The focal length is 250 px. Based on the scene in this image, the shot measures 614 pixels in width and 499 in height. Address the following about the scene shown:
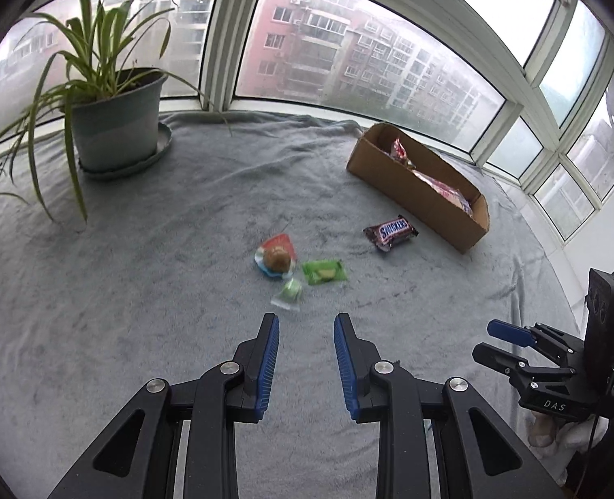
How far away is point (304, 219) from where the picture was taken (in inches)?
11.36

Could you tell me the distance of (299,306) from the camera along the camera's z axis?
0.221 m

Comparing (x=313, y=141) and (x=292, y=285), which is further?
(x=313, y=141)

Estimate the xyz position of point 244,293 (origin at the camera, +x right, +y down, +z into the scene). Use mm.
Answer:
(-55, 39, 213)

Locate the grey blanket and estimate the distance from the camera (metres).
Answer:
[149, 270], 0.194 metres

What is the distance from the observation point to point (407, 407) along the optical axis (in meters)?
0.056

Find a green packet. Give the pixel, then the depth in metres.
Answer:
(324, 272), 0.247 metres

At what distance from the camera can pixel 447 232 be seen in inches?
13.77

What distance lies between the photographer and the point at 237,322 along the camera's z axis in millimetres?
195

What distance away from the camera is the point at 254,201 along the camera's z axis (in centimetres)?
28.3

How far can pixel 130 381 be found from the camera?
134 mm

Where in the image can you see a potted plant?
(113, 116)

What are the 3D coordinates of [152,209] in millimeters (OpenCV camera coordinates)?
(-168, -45, 233)

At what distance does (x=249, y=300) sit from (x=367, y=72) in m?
0.521

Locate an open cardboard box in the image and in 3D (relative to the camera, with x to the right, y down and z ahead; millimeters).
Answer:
(417, 198), at (166, -78, 345)

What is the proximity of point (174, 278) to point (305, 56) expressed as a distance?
1.490ft

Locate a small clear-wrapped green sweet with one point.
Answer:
(289, 293)

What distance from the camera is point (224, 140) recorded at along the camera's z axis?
0.344 m

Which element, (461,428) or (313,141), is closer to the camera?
(461,428)

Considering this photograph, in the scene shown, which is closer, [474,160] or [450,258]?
[450,258]

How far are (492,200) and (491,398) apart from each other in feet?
2.005

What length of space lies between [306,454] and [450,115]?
2.731 ft
